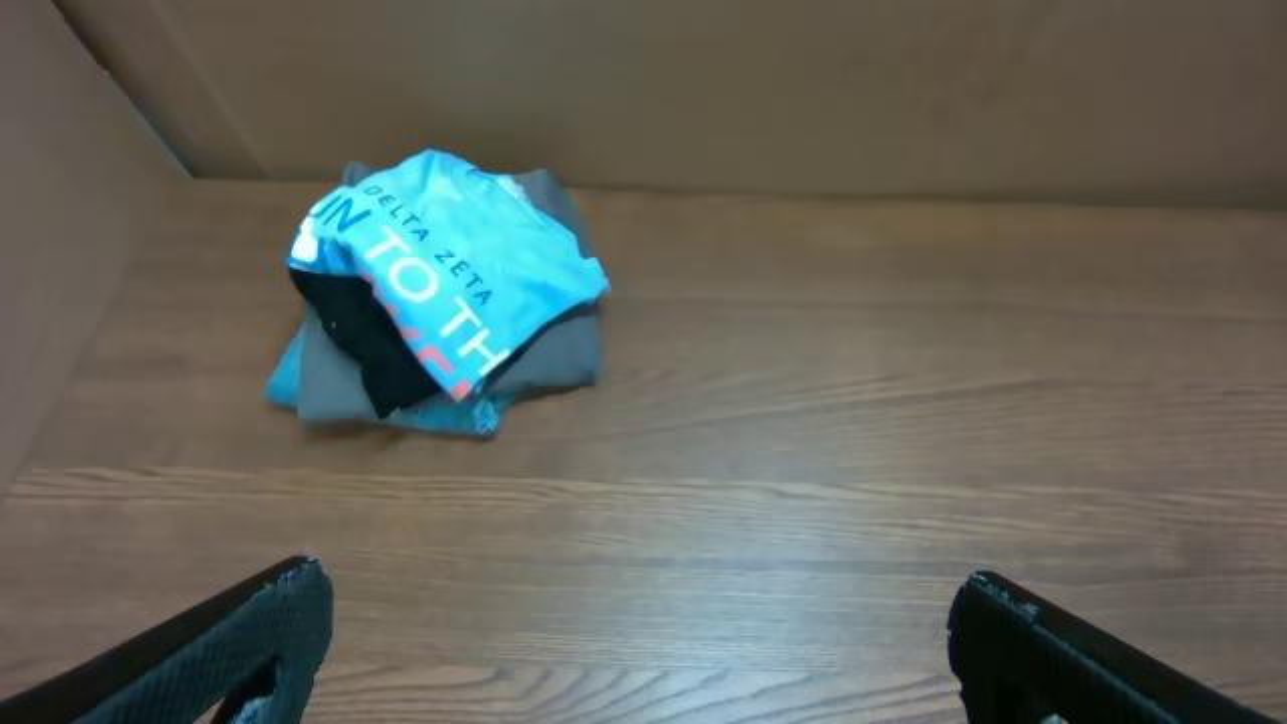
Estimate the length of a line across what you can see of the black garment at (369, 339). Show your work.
Actual span: about 13.2 cm
Opposite edges: (328, 276), (411, 404)
Apparent span = sqrt((411 - 328)^2 + (404 - 276)^2) = 153 px
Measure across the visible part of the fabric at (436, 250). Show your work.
Actual span: about 19.7 cm
Opposite edges: (358, 186), (536, 331)
Apparent span = sqrt((536 - 358)^2 + (331 - 186)^2) = 230 px
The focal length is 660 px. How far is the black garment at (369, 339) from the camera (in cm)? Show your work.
Distance = focal length * actual span / apparent span = 660 * 13.2 / 153 = 56.9 cm
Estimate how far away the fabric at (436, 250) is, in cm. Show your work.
Distance = focal length * actual span / apparent span = 660 * 19.7 / 230 = 56.5 cm
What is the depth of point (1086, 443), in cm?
64.0
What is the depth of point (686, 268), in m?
0.737
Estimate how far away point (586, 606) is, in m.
0.547
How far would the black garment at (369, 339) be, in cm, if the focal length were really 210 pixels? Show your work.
Distance = focal length * actual span / apparent span = 210 * 13.2 / 153 = 18.1 cm
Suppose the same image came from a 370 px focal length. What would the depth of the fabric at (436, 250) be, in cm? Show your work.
Distance = focal length * actual span / apparent span = 370 * 19.7 / 230 = 31.7 cm
